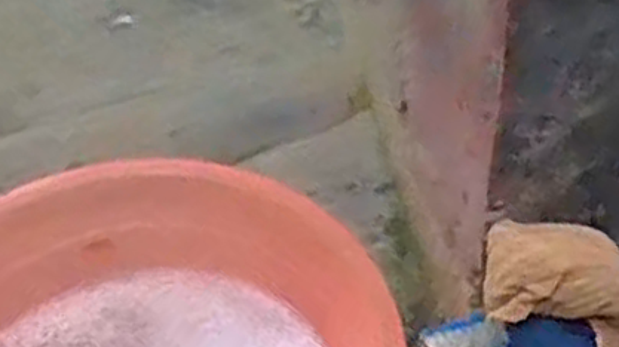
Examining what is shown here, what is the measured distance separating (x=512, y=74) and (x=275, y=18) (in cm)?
79.6

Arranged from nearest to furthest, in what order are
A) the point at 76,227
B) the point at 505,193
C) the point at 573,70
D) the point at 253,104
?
the point at 573,70 → the point at 505,193 → the point at 76,227 → the point at 253,104

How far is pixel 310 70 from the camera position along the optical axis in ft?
4.086

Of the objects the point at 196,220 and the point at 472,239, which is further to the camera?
the point at 196,220

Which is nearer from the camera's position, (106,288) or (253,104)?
(106,288)

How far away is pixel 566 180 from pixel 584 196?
2.7cm

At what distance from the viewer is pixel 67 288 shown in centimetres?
91.9

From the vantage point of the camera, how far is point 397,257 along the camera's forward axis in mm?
988

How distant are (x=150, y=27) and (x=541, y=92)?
0.883 meters

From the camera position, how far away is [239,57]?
1.273m

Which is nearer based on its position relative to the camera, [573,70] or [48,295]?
[573,70]

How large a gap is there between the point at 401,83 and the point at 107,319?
15.68 inches

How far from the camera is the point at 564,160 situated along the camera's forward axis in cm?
69.3

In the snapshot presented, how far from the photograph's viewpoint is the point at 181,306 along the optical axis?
2.969ft

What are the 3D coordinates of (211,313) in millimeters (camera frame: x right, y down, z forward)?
(-93, 133, 903)

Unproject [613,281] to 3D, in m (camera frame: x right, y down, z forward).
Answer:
(0.215, 0.076, 0.661)

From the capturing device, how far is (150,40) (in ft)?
4.667

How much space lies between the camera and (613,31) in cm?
62.8

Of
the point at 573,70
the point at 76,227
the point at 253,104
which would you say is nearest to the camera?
the point at 573,70

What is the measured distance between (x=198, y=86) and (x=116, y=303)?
1.302 feet

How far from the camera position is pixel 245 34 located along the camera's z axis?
1.340 meters

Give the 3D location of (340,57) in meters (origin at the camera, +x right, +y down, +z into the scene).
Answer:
(0.041, -0.154, 1.243)

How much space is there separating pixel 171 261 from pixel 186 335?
0.091m
